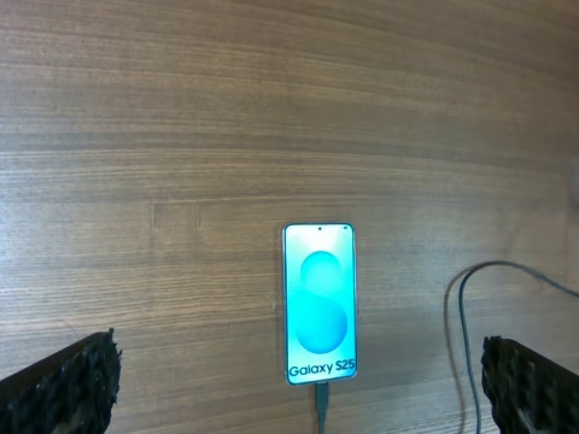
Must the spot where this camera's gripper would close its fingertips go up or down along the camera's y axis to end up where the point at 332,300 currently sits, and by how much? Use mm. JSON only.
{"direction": "down", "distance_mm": 45}

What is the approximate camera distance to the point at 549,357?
451 millimetres

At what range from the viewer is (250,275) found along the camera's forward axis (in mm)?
354

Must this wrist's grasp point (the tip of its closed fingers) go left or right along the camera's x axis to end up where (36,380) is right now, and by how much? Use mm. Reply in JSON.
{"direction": "left", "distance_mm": 49}

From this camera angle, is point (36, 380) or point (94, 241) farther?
point (94, 241)

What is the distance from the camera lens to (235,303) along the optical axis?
348 millimetres

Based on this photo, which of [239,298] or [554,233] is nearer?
[239,298]

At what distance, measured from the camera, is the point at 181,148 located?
344mm

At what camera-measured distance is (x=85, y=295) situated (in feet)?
1.034

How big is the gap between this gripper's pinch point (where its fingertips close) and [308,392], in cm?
29.7

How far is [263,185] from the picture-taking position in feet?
1.190

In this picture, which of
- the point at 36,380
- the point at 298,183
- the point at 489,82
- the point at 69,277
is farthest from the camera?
the point at 489,82

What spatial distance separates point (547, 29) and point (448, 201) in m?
0.282

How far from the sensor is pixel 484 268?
0.430m

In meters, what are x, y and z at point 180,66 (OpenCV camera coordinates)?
(-0.096, -0.132, 0.348)

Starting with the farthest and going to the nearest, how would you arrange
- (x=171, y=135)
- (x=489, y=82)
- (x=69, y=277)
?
(x=489, y=82) > (x=171, y=135) > (x=69, y=277)

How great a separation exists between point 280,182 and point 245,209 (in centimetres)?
4.2

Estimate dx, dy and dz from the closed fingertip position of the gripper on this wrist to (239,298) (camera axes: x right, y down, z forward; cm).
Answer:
(-4.8, 3.8, 25.5)

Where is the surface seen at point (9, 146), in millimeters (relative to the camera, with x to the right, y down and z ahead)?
(-214, -54, 307)

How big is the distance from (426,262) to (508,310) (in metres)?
0.127

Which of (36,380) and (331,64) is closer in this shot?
(36,380)

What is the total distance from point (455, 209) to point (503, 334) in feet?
0.513

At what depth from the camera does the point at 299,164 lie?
374 mm

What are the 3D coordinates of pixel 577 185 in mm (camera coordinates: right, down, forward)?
(372, -41, 483)

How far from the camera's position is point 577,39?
1.640 ft

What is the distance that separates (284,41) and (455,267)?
0.295m

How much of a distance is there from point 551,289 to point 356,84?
34.3cm
